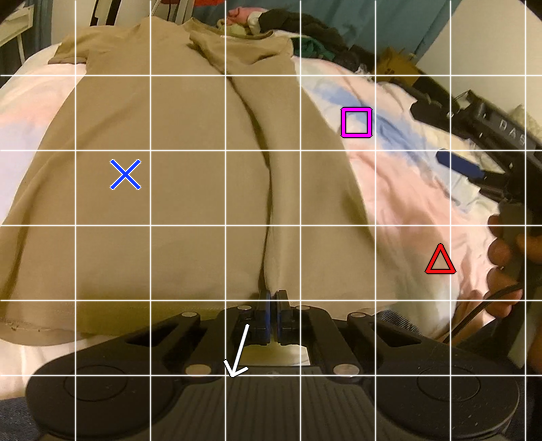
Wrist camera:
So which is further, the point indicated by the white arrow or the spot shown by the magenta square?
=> spot shown by the magenta square
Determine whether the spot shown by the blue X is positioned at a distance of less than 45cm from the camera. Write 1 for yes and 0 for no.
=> 1
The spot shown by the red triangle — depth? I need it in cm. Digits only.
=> 27.7
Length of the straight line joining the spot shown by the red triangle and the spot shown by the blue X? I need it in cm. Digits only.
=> 36.7
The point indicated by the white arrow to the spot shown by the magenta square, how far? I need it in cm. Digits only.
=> 47.5
